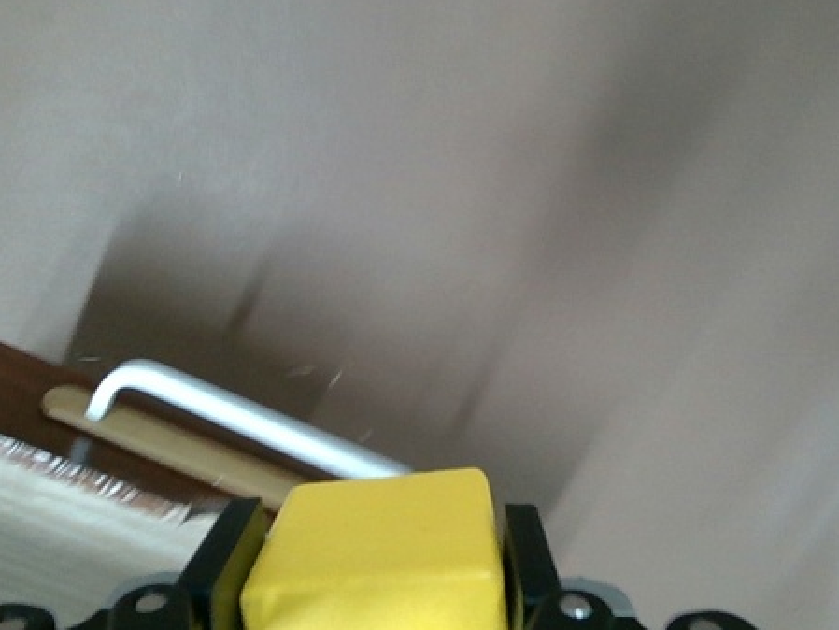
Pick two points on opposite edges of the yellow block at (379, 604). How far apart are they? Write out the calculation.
True size: about 4.5 cm
Edge pixels: (244, 617), (503, 594)
Size in pixels = sqrt((503 - 244)^2 + (617 - 594)^2) = 260 px
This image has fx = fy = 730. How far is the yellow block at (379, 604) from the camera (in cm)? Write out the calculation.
Distance from the camera = focal length * true size / size in pixels = 730 * 4.5 / 260 = 12.6 cm
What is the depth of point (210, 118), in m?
0.451
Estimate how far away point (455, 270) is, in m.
0.485
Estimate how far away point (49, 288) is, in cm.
47.6
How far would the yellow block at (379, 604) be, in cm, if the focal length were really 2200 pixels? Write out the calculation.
Distance from the camera = focal length * true size / size in pixels = 2200 * 4.5 / 260 = 38.1 cm
